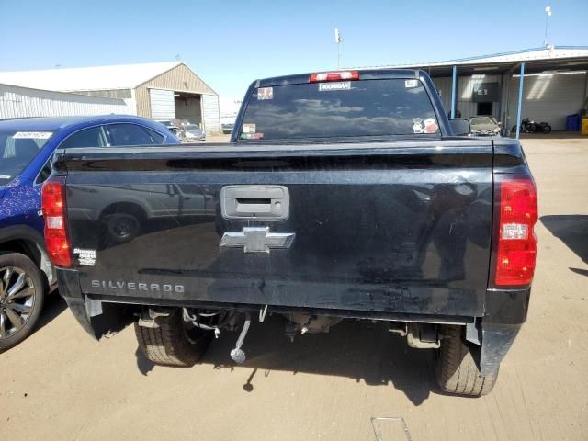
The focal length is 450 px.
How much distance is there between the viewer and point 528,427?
2680 millimetres

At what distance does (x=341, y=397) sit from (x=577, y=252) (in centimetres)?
451

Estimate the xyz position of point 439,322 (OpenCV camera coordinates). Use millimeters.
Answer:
(696, 490, 2166)

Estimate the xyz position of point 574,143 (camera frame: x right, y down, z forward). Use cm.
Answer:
(1622, -443, 2617)

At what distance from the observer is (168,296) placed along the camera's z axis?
2477 millimetres

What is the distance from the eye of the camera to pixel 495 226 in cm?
197

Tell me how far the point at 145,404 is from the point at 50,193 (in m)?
1.53

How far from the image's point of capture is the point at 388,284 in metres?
2.15

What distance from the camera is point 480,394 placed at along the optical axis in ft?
9.50

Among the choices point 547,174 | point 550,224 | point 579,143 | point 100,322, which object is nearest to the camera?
point 100,322

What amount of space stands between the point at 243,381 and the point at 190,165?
1738mm

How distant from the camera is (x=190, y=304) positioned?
249 cm

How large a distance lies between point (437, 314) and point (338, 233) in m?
0.60

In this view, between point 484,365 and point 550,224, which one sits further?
point 550,224

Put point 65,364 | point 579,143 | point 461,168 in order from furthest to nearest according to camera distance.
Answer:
point 579,143 > point 65,364 > point 461,168

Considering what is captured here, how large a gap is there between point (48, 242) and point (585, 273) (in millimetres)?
5375

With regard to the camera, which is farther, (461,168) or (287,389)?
(287,389)

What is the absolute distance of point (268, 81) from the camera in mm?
4254

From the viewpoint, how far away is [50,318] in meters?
4.43

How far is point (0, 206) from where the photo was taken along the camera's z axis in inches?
151

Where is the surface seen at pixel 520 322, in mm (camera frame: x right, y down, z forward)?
(1044, 472, 2088)

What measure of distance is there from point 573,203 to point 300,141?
7.56 meters

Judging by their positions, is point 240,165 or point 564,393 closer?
point 240,165
